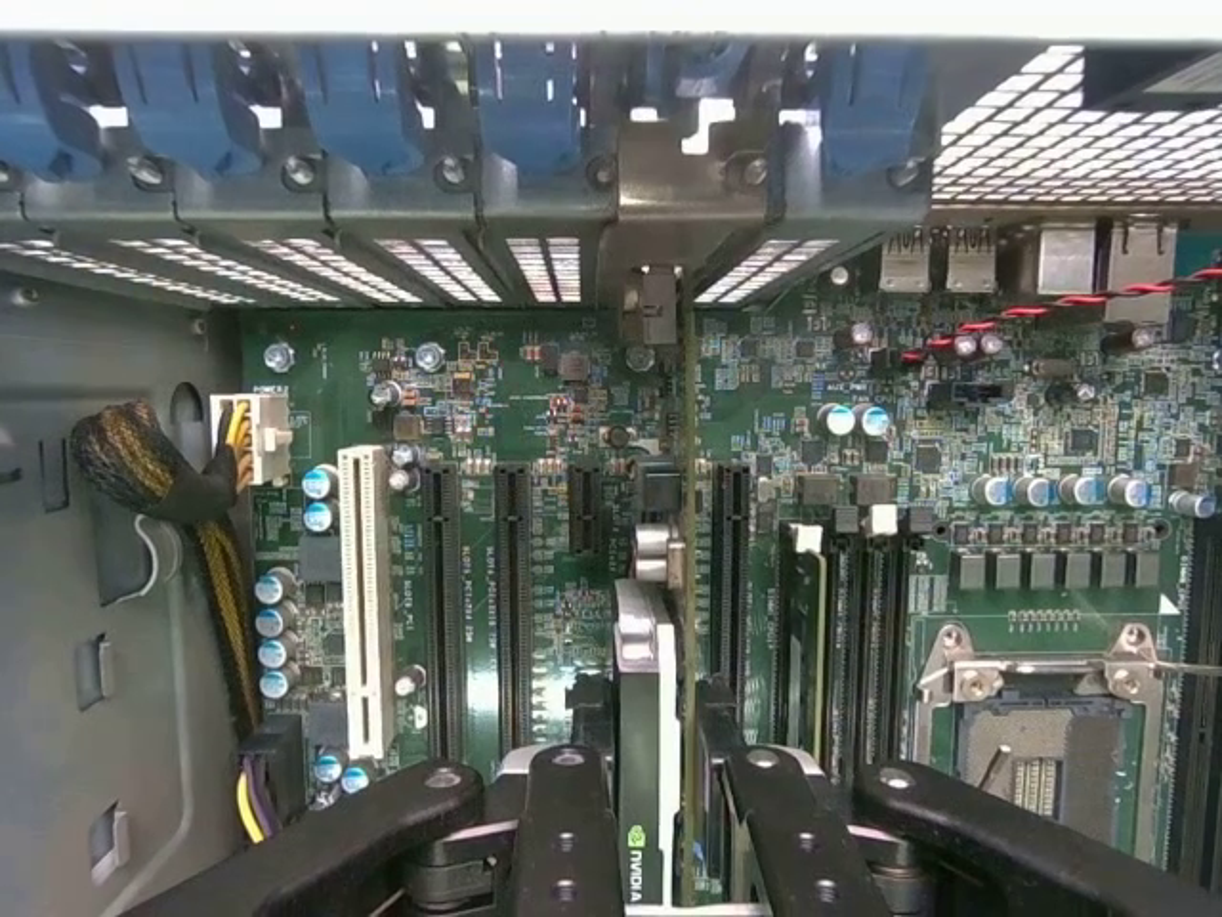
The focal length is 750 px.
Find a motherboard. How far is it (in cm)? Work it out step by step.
Position in the image: (948, 501)
Opposite edges: (254, 518), (1193, 575)
Size in the image = sqrt((1193 - 254)**2 + (575 - 518)**2) = 941 px
Real size ~ 27.7 cm
Distance from the camera = focal length * real size / size in the image = 750 * 27.7 / 941 = 22.1 cm
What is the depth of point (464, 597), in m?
0.216
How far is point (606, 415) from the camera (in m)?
0.213
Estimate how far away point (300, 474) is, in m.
0.212
